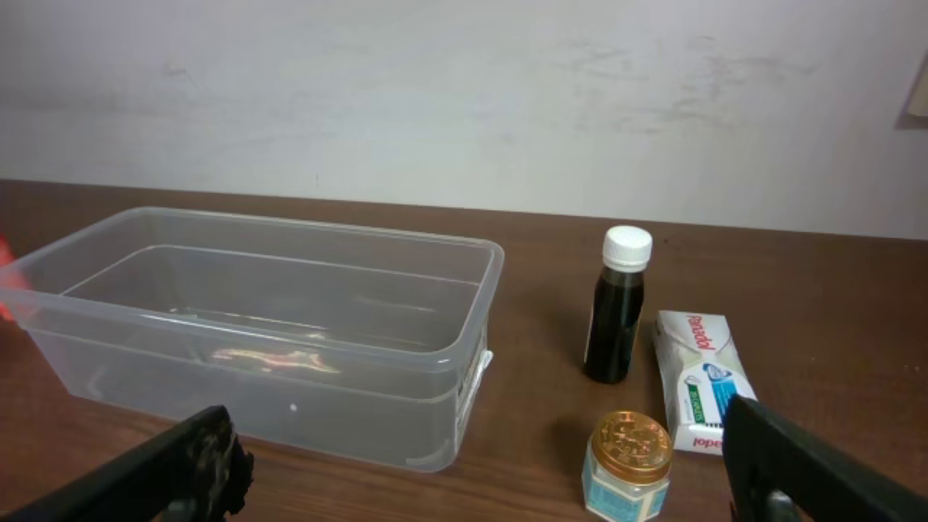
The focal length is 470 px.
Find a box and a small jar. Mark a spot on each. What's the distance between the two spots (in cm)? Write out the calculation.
Box: pixel (703, 377), depth ≈ 30.5 cm
Small jar: pixel (630, 450), depth ≈ 23.1 cm
Difference in the image plane ≈ 7.7 cm
Depth difference = 30.5 − 23.1 = 7.4 cm
Total distance = √(difference in the image plane² + depth difference²) = √(7.7² + 7.4²) = 10.7 cm
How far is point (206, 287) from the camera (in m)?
0.41
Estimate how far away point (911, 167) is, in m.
0.54
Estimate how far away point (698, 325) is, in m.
0.35
